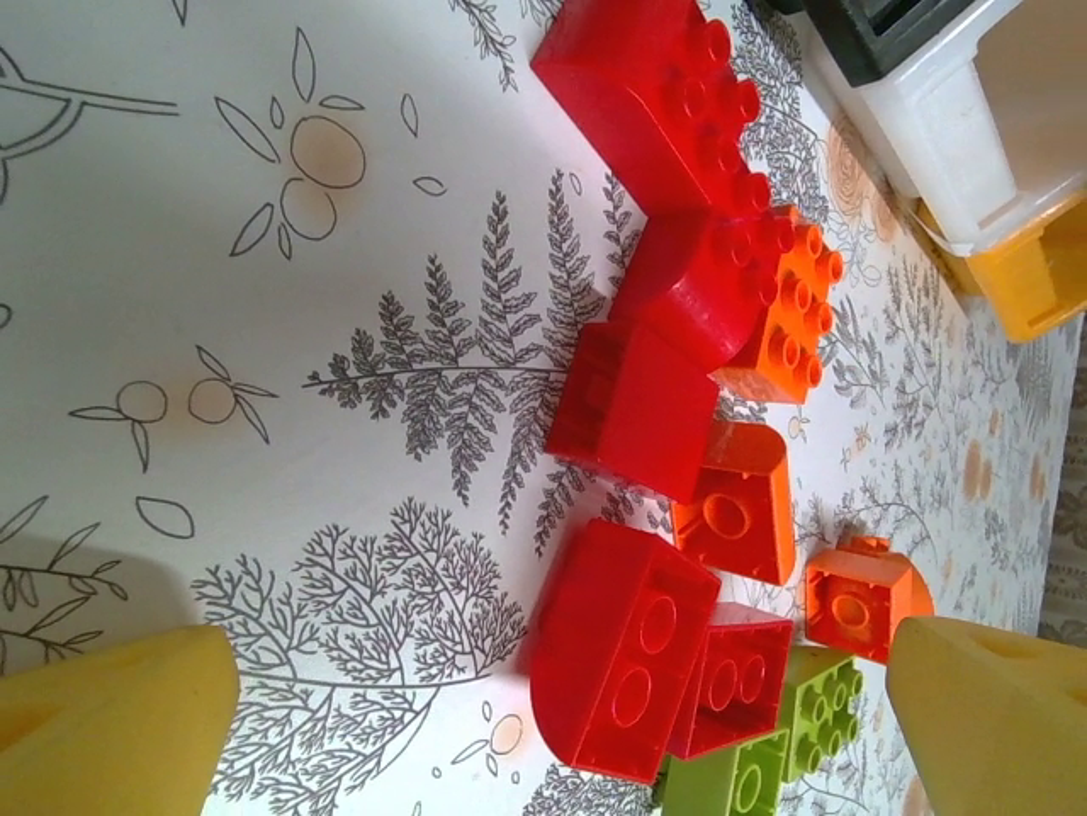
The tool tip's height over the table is 41 mm.
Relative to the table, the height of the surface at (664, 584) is 20 mm.
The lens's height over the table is 104 mm.
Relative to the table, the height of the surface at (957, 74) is 43 mm.
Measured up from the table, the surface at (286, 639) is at 0 mm.
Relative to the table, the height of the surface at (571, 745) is 23 mm.
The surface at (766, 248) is 21 mm above the table.
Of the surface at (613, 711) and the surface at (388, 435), the surface at (388, 435) is lower.
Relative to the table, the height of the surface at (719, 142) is 23 mm.
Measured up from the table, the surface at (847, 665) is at 19 mm.
